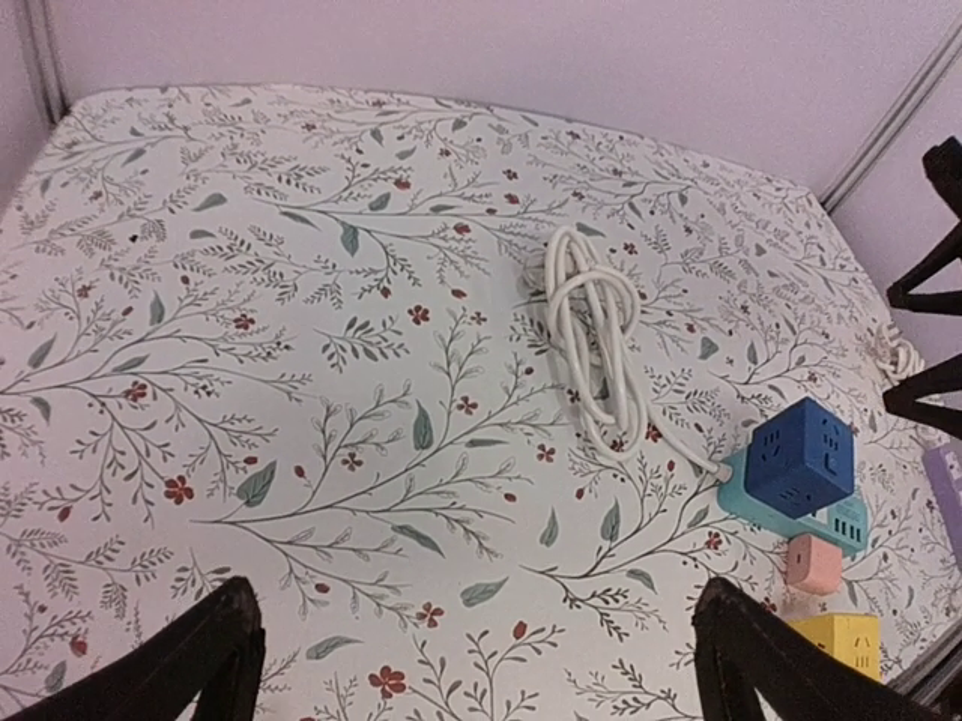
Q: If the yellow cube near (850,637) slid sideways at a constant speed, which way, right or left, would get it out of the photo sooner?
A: right
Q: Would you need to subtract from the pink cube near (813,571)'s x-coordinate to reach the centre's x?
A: yes
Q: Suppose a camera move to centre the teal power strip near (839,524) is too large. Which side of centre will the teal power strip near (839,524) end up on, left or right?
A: left
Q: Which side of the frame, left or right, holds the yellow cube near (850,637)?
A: right
